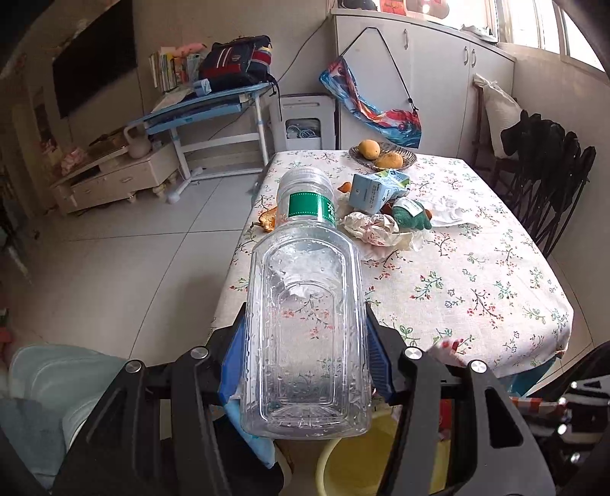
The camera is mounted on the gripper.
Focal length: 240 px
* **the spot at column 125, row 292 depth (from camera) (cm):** 79.2
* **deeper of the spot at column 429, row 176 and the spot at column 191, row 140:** spot at column 191, row 140
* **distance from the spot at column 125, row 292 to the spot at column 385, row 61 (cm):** 166.0
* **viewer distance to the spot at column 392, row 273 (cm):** 25.7
